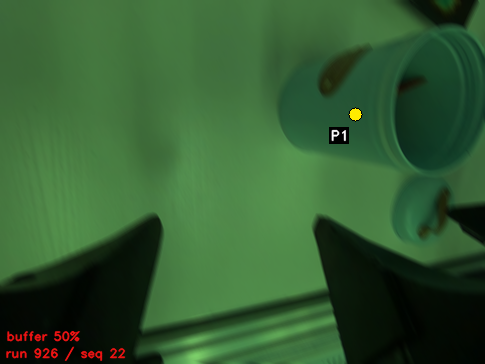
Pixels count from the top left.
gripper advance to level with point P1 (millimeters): 109
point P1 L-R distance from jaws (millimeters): 88 to the right
